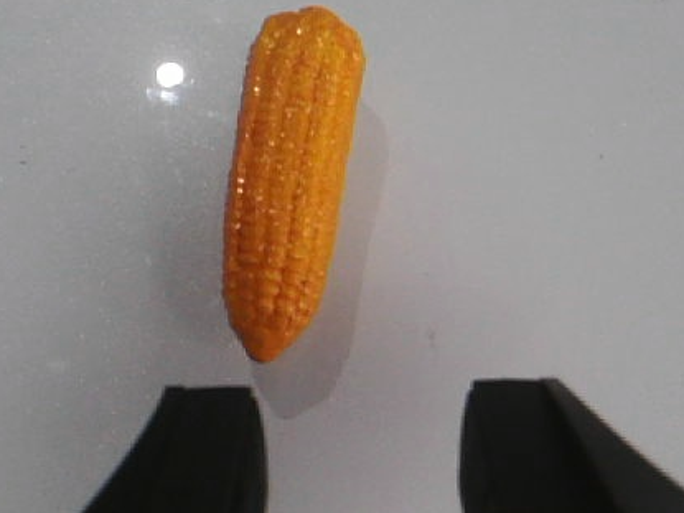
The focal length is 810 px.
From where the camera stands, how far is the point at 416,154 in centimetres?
33.9

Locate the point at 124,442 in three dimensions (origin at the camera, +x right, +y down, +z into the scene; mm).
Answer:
(-80, 68, 304)

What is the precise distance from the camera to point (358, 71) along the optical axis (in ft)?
1.031

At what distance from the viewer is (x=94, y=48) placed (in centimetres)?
35.4

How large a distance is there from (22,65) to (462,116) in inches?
7.55

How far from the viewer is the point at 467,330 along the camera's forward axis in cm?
31.6

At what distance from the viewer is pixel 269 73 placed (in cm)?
30.5

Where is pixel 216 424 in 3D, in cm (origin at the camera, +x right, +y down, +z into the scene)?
(-1.6, 2.1, 10.2)

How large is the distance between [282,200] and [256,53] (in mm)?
63

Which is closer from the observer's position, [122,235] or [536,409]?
[536,409]

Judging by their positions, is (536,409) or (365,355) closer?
(536,409)

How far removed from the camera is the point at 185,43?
0.355m

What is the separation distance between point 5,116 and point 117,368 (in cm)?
12.1

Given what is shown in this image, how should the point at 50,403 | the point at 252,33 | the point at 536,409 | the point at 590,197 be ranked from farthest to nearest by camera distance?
the point at 252,33 → the point at 590,197 → the point at 50,403 → the point at 536,409

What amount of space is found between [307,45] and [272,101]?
2.6 cm

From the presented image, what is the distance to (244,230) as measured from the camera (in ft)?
0.949

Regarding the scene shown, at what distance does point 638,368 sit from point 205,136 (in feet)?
0.646

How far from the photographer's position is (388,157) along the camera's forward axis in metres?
0.339

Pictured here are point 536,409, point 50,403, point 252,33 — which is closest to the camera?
point 536,409

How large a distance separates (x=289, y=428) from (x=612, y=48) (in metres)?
0.213

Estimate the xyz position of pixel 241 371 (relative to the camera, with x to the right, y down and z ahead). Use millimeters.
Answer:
(-38, 44, 312)

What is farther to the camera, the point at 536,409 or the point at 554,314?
the point at 554,314

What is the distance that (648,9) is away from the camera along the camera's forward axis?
360mm
